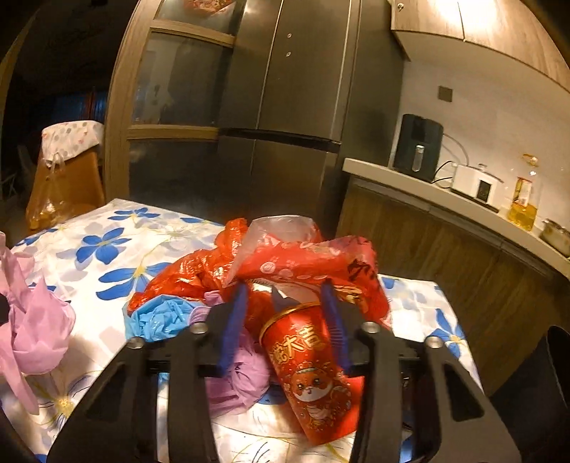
Estimate depth: the red paper cup @ (x=310, y=367). In m, please.
Roughly 0.102m.
Estimate the camera's range to the spot at (x=128, y=290). In m, please.
Roughly 0.192m.
How far does the camera sit from the spot at (x=254, y=337) (m)?
Roughly 0.150m.
